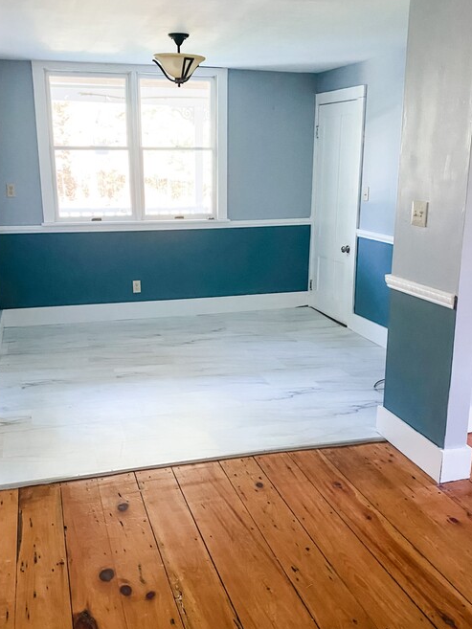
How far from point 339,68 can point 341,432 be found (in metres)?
3.36

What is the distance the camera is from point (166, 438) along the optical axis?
3.20 m

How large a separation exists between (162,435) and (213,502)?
682 mm

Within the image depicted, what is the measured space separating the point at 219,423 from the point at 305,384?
852mm

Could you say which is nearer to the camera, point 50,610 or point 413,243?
point 50,610

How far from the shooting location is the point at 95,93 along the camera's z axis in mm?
5131

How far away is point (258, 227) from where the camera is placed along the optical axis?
19.0ft

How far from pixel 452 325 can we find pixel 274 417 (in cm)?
124

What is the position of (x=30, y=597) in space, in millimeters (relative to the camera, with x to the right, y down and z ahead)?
(-709, 976, 2063)

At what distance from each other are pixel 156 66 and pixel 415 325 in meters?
3.45

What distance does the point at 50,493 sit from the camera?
8.84 feet

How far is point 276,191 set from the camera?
5.76 metres

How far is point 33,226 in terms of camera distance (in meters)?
5.16

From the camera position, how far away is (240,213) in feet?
18.7

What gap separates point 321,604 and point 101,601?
0.75m

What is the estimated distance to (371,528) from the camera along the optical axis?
8.08 ft

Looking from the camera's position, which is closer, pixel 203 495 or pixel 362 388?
pixel 203 495

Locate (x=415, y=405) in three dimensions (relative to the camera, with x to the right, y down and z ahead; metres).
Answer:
(0.87, 0.44, 2.95)

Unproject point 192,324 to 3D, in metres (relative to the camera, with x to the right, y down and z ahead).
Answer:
(-0.39, 0.09, 5.45)

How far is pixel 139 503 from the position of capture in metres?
2.63

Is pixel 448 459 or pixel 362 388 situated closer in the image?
pixel 448 459

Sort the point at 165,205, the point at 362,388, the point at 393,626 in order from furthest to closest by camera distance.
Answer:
1. the point at 165,205
2. the point at 362,388
3. the point at 393,626

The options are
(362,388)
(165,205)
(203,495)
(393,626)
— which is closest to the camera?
(393,626)
